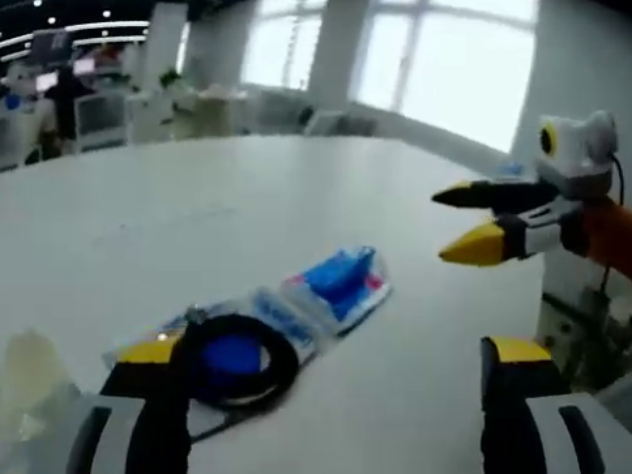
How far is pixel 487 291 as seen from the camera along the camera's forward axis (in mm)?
422

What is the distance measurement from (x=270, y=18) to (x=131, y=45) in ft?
9.422

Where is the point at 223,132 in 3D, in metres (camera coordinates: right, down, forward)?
(-1.068, -1.180, 2.893)

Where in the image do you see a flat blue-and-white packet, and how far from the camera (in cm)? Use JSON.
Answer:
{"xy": [276, 316], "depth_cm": 30.0}

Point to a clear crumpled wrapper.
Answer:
(21, 375)

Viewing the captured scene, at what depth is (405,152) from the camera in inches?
60.56

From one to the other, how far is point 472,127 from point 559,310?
1.734m

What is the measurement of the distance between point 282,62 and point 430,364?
3904mm

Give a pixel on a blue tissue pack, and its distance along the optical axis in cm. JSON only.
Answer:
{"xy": [338, 284], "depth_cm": 34.1}

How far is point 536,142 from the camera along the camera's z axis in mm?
1549

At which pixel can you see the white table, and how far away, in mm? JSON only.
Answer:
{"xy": [230, 192], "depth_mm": 593}

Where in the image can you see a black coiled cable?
(233, 359)

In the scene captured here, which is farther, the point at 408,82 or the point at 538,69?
the point at 408,82

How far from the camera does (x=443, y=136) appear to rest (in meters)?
2.113

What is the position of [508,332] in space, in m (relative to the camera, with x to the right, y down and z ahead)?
(0.293, 0.152, 0.333)

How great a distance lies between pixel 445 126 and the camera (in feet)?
6.821

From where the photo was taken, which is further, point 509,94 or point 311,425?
point 509,94

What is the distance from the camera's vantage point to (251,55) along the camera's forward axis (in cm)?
360.9

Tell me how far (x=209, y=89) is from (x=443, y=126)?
2.748 metres

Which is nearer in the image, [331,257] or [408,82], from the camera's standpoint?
[331,257]

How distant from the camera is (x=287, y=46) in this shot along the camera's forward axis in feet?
10.058

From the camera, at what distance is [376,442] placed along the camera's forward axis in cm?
19.5
